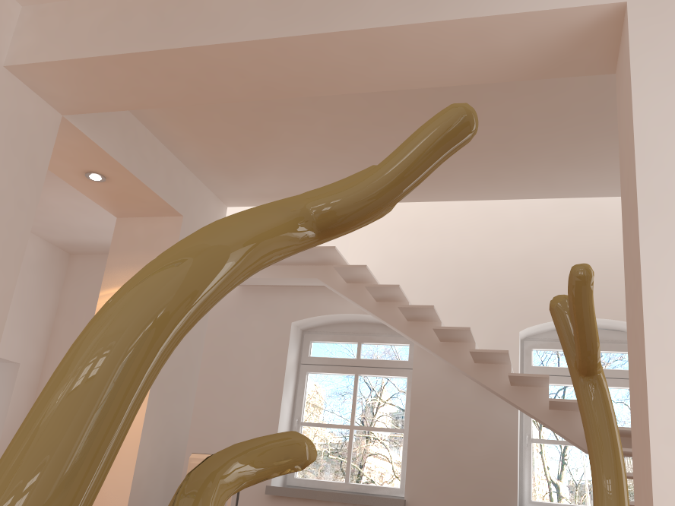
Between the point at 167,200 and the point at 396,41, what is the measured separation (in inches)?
107

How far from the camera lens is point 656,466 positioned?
2136 millimetres

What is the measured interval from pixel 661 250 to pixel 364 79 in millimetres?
1728

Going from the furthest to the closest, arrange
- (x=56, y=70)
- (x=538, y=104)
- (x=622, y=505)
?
(x=538, y=104)
(x=56, y=70)
(x=622, y=505)

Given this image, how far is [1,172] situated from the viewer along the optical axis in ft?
12.1

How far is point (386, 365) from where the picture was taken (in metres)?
6.91

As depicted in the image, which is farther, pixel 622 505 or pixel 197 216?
pixel 197 216

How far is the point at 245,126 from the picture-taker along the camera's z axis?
484cm

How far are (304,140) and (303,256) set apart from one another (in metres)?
1.53

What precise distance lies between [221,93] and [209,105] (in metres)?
0.94

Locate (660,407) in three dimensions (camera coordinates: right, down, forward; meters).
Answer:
(1.06, 0.51, 2.19)

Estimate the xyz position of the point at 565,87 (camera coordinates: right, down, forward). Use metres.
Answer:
(1.36, -0.99, 4.02)

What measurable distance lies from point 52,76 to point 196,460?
9.13 feet

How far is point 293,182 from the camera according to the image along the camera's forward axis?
18.5ft

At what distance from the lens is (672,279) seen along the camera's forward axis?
233cm

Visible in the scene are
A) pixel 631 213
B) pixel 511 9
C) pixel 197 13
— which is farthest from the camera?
pixel 197 13

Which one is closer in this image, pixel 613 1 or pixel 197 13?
pixel 613 1

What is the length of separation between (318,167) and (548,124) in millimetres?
1789

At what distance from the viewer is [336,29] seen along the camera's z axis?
3.14m

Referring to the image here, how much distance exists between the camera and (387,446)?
8358 mm

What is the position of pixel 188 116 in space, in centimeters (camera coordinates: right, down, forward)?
(-106, -97, 479)

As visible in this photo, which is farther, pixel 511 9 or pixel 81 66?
pixel 81 66

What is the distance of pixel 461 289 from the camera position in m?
6.63
